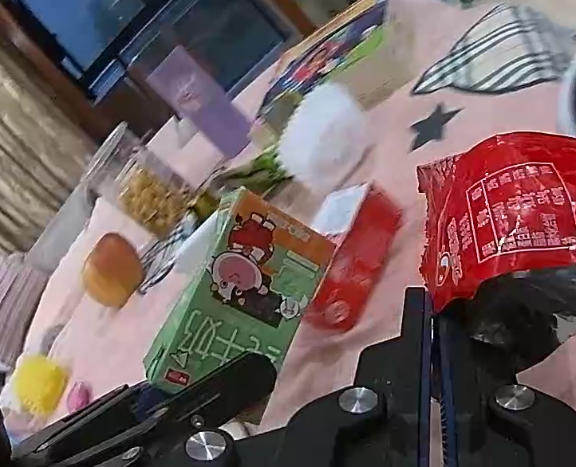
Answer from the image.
Q1. Find the depth of point [368, 96].
A1. 1.4 feet

Q2. For the log: distance between point [9, 88] and point [301, 72]?
A2. 8.5 feet

Q3. point [7, 159] vs point [363, 416], which is further away
A3. point [7, 159]

Q4. Taking 3.8 feet as the threshold, is point [37, 101] beyond it from the camera? Return a boolean.
A4. true

Q5. Give me the depth of point [9, 88].
A5. 7.9 feet

Q6. Let me check the distance from point [37, 101] to point [368, 96].
A6. 8.7 feet

